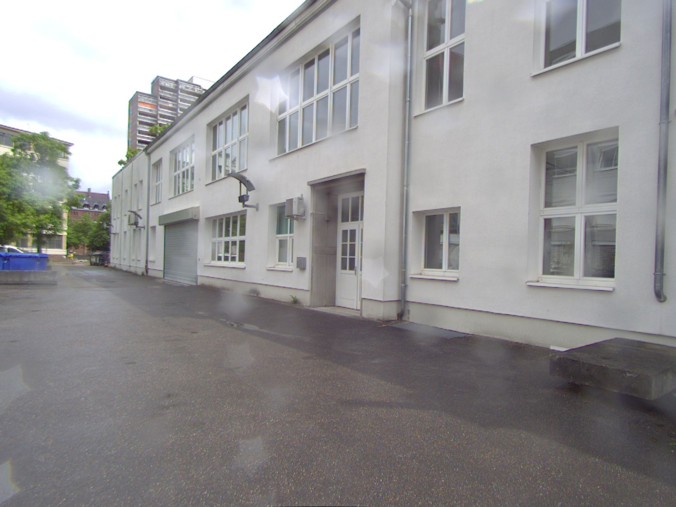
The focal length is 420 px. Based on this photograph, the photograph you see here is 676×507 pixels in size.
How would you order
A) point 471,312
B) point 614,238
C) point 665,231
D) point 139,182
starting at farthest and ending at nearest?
point 139,182 > point 471,312 > point 614,238 > point 665,231

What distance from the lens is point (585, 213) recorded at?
7153 millimetres

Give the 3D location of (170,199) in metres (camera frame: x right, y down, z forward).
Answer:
(-9.85, -3.03, 24.07)

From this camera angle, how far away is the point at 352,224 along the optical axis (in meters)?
11.9

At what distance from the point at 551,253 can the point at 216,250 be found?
1457 centimetres

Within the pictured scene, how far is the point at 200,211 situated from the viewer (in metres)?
19.8

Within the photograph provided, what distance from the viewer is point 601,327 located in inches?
260

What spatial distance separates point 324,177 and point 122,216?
102ft

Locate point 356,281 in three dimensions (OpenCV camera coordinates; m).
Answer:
(0.49, 0.74, 11.72)

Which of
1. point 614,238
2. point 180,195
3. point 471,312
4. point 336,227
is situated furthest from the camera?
point 180,195

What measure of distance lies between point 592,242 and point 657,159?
3.48 metres

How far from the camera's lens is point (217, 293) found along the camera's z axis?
1483 cm

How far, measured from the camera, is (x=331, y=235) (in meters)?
12.5

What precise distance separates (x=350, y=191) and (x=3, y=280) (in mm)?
13699

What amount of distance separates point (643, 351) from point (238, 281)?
13111mm

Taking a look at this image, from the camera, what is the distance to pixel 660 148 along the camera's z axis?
600 centimetres

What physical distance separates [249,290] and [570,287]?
11.0m

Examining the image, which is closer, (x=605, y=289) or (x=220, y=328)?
(x=605, y=289)

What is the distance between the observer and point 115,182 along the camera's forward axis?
38.9m

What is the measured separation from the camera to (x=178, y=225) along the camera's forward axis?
74.3ft

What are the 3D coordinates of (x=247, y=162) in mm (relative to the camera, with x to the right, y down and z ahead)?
(-3447, -3327, 15654)

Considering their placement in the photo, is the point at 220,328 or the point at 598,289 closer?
the point at 598,289

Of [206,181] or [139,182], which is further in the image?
[139,182]
